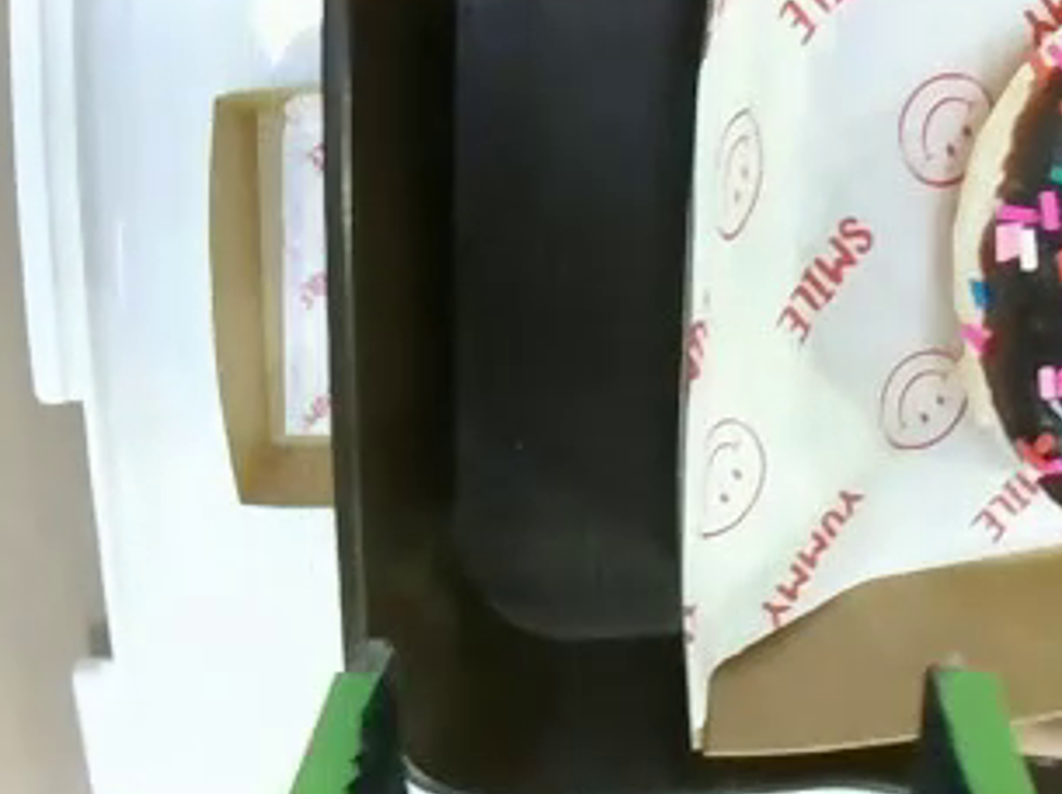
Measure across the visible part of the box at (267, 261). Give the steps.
True size ~ 13.1 cm
Edges: (261, 91), (276, 502)
Apparent size = sqrt((276 - 261)**2 + (502 - 91)**2) = 411 px
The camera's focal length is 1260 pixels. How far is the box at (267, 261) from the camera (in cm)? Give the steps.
Depth = focal length * true size / apparent size = 1260 * 13.1 / 411 = 40.2 cm
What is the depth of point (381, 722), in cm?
13.4
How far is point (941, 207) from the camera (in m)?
0.17
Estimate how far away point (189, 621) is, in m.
0.43
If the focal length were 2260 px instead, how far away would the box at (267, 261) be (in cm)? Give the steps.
Depth = focal length * true size / apparent size = 2260 * 13.1 / 411 = 72.0 cm
